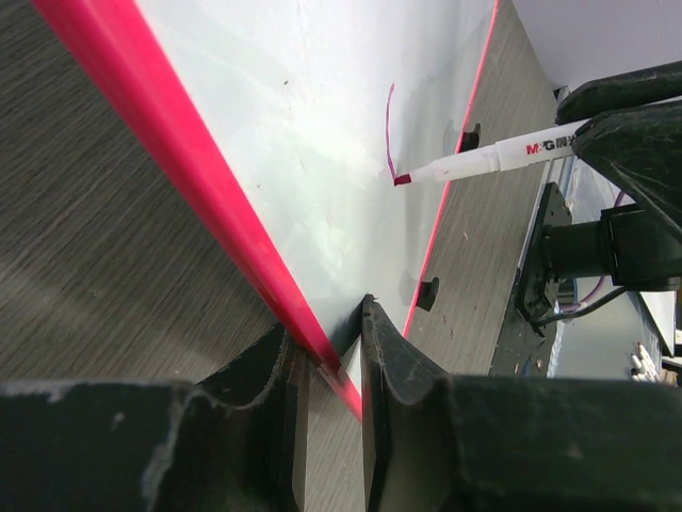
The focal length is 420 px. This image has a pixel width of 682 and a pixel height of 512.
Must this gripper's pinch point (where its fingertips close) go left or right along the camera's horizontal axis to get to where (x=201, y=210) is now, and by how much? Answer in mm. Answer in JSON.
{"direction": "left", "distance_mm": 17}

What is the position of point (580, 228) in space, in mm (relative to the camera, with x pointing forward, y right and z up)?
(459, 263, 33)

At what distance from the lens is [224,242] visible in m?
0.07

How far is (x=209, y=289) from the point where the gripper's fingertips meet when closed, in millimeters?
90

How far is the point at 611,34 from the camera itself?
1.806ft

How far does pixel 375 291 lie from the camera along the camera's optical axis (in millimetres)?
162

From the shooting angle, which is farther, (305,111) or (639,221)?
(639,221)

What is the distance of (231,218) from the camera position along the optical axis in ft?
0.21

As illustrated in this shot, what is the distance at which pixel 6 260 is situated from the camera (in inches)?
6.22

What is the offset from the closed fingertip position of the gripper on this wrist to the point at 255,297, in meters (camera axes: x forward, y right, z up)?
(0.082, -0.044, -0.003)

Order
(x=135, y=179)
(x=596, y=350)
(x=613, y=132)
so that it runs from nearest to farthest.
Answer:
1. (x=613, y=132)
2. (x=135, y=179)
3. (x=596, y=350)

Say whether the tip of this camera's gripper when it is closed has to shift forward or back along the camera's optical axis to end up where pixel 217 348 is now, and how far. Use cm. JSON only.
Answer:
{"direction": "forward", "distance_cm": 6.3}

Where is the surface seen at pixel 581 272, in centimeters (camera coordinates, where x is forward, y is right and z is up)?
(46.2, 26.6, -1.6)

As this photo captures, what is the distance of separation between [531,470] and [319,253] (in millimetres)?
74

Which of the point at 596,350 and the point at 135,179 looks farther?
the point at 596,350

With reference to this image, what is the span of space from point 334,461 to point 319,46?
24.0 cm

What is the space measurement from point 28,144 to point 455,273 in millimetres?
310

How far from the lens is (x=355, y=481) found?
26.5 centimetres

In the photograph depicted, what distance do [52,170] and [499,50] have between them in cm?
48.3

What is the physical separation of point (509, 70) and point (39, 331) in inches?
20.90

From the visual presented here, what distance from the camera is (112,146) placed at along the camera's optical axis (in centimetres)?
18.8

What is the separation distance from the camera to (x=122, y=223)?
187 mm

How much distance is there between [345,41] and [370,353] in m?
0.07

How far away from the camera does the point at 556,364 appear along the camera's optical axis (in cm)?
49.1

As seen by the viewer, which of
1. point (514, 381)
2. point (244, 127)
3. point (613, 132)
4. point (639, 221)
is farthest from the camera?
point (639, 221)

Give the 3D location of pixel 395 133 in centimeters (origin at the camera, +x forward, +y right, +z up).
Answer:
(14.4, 1.9, 4.3)

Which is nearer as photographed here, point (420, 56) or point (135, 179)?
point (420, 56)
